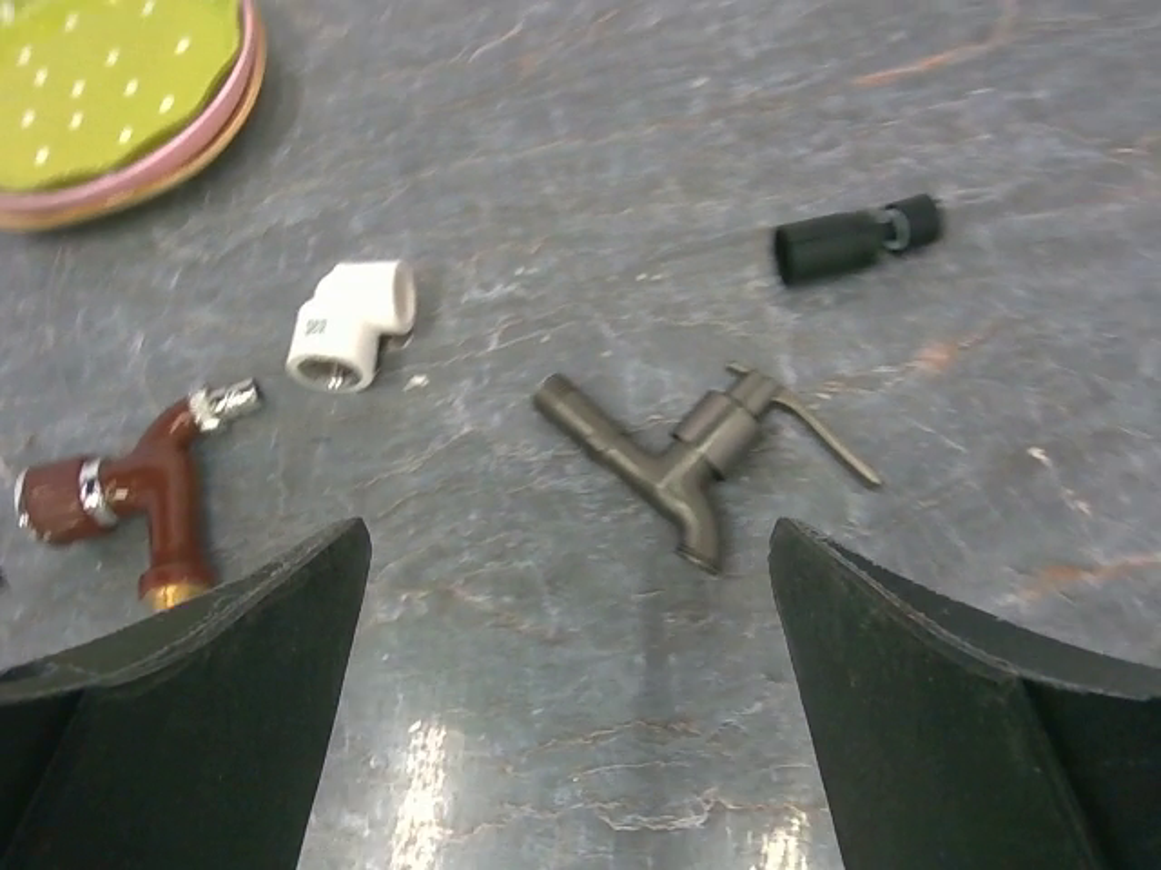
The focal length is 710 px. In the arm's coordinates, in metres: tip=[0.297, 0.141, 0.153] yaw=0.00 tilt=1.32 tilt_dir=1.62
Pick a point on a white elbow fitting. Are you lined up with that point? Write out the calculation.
White elbow fitting: pixel (365, 303)
Where the gripper would land, going straight down: (630, 645)
Gap right in the picture: about -0.110 m
Gap up in the picture: about 0.146 m
Picture right, in the arm's axes = (cos(yaw), sin(yaw)) = (cos(0.00), sin(0.00)) = (1.000, 0.000)
Picture up, in the arm's axes = (-sin(yaw), cos(yaw)) = (0.000, 1.000)
Move = gap right * picture right + gap up * picture up = -0.110 * (1.000, 0.000) + 0.146 * (0.000, 1.000) = (-0.110, 0.146) m
Target = tip + move = (0.297, 0.141) + (-0.110, 0.146) = (0.187, 0.287) m
Length of the move = sqrt((-0.110)^2 + 0.146^2) = 0.183 m
Lined up (within 0.02 m)? 0.183 >= 0.02, so no
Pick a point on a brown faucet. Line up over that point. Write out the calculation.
Brown faucet: pixel (69, 499)
Where the gripper would land, going straight down: (630, 645)
Gap right in the picture: about -0.231 m
Gap up in the picture: about 0.059 m
Picture right, in the arm's axes = (cos(yaw), sin(yaw)) = (cos(0.00), sin(0.00)) = (1.000, 0.000)
Picture up, in the arm's axes = (-sin(yaw), cos(yaw)) = (0.000, 1.000)
Move = gap right * picture right + gap up * picture up = -0.231 * (1.000, 0.000) + 0.059 * (0.000, 1.000) = (-0.231, 0.059) m
Target = tip + move = (0.297, 0.141) + (-0.231, 0.059) = (0.066, 0.200) m
Length of the move = sqrt((-0.231)^2 + 0.059^2) = 0.238 m
Already lined up (within 0.02 m)? 0.238 >= 0.02, so no
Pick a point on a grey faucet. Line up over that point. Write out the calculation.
Grey faucet: pixel (719, 430)
Where the gripper would land, going straight down: (630, 645)
Gap right in the picture: about 0.039 m
Gap up in the picture: about 0.074 m
Picture right, in the arm's axes = (cos(yaw), sin(yaw)) = (cos(0.00), sin(0.00)) = (1.000, 0.000)
Picture up, in the arm's axes = (-sin(yaw), cos(yaw)) = (0.000, 1.000)
Move = gap right * picture right + gap up * picture up = 0.039 * (1.000, 0.000) + 0.074 * (0.000, 1.000) = (0.039, 0.074) m
Target = tip + move = (0.297, 0.141) + (0.039, 0.074) = (0.336, 0.215) m
Length of the move = sqrt(0.039^2 + 0.074^2) = 0.084 m
Already lined up (within 0.02 m)? 0.084 >= 0.02, so no
